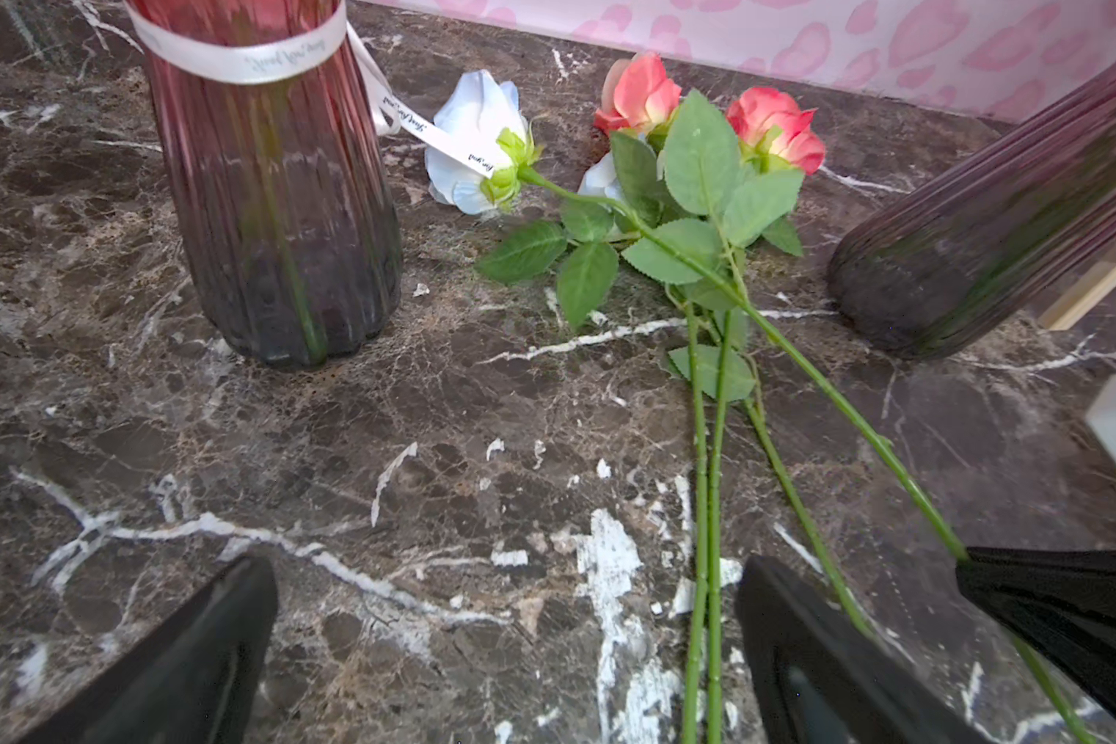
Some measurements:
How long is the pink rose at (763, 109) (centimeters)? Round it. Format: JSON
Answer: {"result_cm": 8}
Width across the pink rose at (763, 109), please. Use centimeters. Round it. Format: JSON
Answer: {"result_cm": 5}
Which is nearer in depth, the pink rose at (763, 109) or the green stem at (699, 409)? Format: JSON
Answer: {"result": "green stem"}
